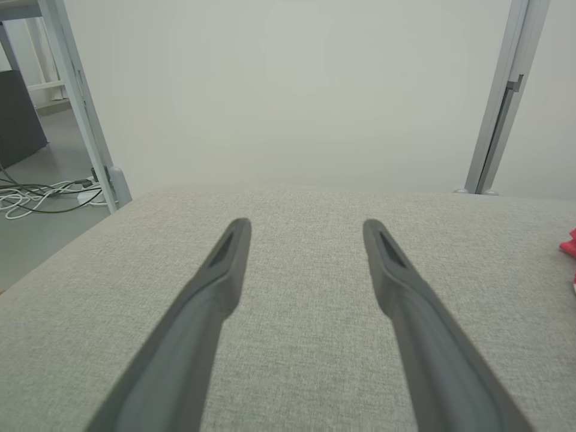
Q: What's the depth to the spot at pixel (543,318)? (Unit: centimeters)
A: Around 21 cm.
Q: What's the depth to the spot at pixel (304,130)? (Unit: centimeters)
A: Roughly 70 cm from the viewpoint.
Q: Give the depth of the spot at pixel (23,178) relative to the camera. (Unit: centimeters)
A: Its depth is about 151 cm.
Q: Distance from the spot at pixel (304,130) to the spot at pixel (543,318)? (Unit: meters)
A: About 0.60 m apart.
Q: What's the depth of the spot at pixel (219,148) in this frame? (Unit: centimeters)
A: Roughly 79 cm from the viewpoint.
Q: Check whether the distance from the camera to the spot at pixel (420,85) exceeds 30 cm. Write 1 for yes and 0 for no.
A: 1
